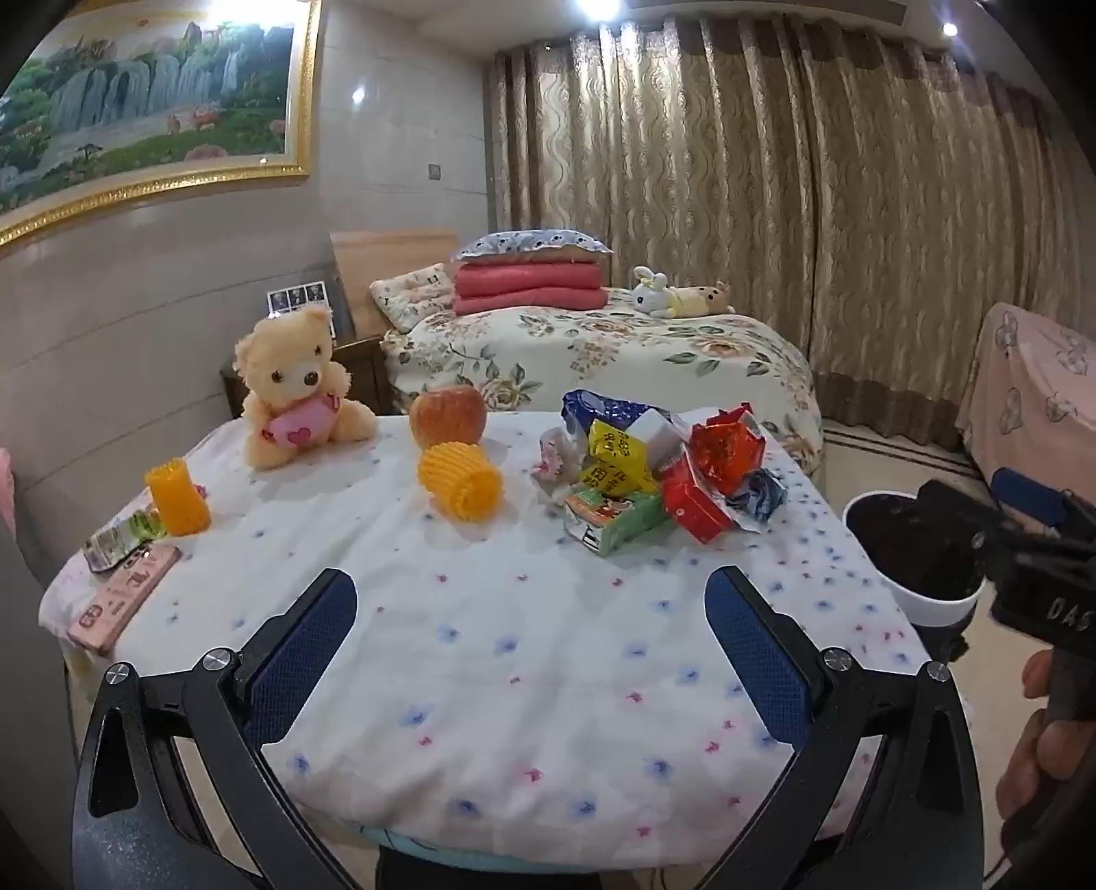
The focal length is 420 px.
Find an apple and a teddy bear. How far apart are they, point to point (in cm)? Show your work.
Apple: pixel (449, 413), depth ≈ 47.1 cm
Teddy bear: pixel (296, 389), depth ≈ 45.9 cm
Difference across the image ≈ 19.7 cm
Depth difference = 47.1 - 45.9 = 1.2 cm
Total distance = sqrt(difference across the image^2 + depth difference^2) = sqrt(19.7^2 + 1.2^2) = 19.7 cm
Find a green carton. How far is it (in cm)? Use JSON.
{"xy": [612, 516], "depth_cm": 31.0}
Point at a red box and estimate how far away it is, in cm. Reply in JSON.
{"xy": [692, 506], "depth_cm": 29.9}
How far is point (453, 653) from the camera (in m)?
0.235
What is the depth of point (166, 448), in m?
1.119
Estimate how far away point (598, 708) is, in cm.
18.9
